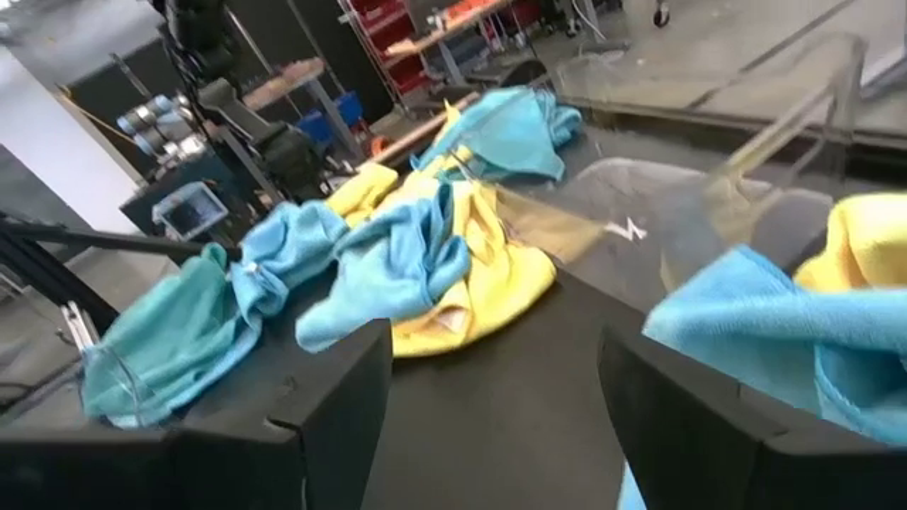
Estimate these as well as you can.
<question>Which way is the blue towel at [401, 255], left or right of the gripper jaws?
1: right 2: left</question>
<answer>2: left</answer>
<question>How far in front of the end effector tip, along its axis, is the blue towel at [401, 255]?
1: 589 mm 2: 304 mm</question>
<answer>2: 304 mm</answer>
<question>How much do the fingers need to go left or right to get in line with the big yellow towel at [508, 278]?
1: left: 30 mm 2: right: 30 mm</question>
<answer>2: right: 30 mm</answer>
